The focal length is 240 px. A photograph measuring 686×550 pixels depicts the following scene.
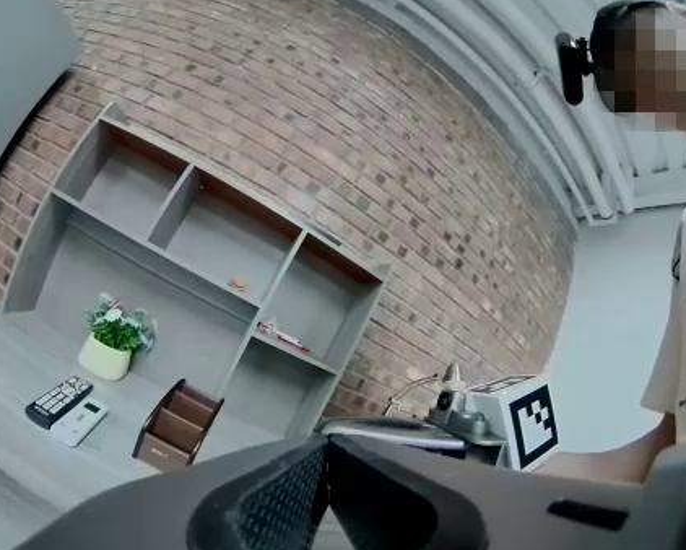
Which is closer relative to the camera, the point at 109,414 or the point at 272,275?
the point at 109,414

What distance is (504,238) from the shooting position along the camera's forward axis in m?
1.089

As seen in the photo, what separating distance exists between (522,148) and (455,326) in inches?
46.87

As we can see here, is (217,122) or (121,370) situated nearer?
(121,370)

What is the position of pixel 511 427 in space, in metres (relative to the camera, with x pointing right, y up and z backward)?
(0.121, -0.101, -0.134)

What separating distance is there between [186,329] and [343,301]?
465 millimetres

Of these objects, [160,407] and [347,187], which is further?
[347,187]

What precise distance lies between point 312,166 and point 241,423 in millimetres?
810

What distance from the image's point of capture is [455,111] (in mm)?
1044

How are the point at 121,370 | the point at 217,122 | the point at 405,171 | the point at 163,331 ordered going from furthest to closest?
1. the point at 405,171
2. the point at 217,122
3. the point at 163,331
4. the point at 121,370

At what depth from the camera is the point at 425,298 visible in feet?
2.891

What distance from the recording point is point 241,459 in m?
0.066

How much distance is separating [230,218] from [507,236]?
1.202 meters

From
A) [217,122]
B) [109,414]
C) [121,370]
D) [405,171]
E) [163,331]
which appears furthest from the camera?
[405,171]

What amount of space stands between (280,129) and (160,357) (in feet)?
2.522

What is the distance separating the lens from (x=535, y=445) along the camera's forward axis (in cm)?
13.0

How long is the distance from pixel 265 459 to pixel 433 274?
35.98 inches

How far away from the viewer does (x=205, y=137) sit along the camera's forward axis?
64.5 centimetres

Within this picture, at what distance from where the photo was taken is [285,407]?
2.165ft

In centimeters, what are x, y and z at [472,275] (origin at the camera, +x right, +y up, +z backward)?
(54.3, 0.9, -98.4)

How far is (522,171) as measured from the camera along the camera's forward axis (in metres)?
1.220

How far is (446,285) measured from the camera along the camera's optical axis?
92.4cm

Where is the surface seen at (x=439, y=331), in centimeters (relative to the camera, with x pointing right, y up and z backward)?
(37.6, -20.8, -90.0)
